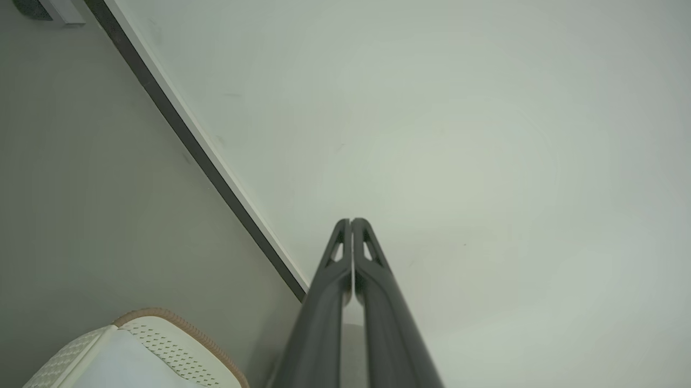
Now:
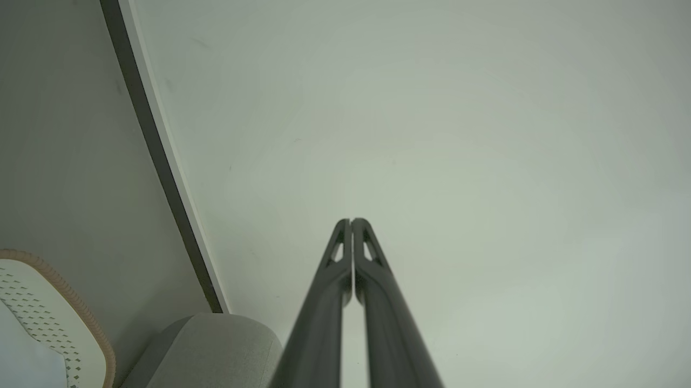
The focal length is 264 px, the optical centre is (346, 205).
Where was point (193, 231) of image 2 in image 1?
[280, 258]
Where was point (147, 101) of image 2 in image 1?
[209, 160]
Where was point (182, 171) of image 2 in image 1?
[255, 209]
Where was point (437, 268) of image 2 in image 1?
[531, 225]
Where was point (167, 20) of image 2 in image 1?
[201, 87]
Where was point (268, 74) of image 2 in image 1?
[294, 96]
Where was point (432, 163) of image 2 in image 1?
[485, 116]
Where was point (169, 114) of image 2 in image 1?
[229, 164]
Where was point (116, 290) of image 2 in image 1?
[235, 324]
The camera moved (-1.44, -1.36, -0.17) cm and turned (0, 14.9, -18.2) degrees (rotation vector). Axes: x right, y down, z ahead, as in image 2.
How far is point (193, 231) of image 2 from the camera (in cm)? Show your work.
Match in image 1: (280, 258)
Lens distortion: small
Without the rotation = (280, 258) rotated by (0, -14.9, 18.2) degrees = (186, 226)
Shift in x = 186 − 193 = -7 px, too small to triangulate
Depth by eye ≈ 75.2 cm
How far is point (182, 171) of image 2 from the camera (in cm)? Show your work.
Match in image 1: (255, 209)
Lens distortion: small
Without the rotation = (255, 209) rotated by (0, -14.9, 18.2) degrees = (174, 165)
Shift in x = 174 − 182 = -8 px, too small to triangulate
Depth by eye ≈ 67.8 cm
